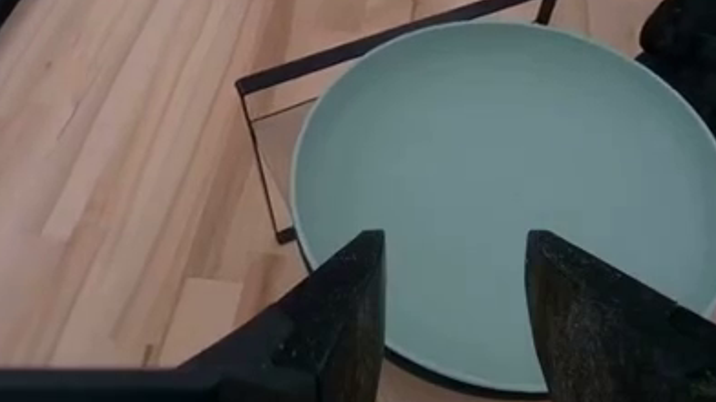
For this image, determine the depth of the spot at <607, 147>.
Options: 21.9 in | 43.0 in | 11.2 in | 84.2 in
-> 11.2 in
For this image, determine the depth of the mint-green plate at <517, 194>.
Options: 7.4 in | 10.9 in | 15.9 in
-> 10.9 in
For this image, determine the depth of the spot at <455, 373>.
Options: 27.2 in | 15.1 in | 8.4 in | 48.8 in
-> 8.4 in
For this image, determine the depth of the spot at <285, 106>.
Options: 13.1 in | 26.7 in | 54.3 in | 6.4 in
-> 13.1 in
